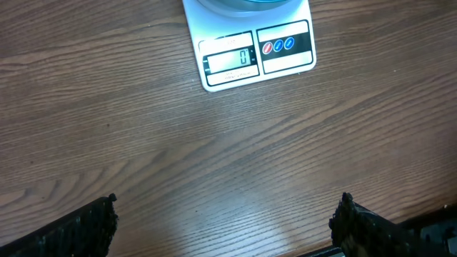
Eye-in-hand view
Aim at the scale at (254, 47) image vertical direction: Up
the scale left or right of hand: Right
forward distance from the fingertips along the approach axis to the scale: 23.5 centimetres
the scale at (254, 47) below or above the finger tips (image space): Above
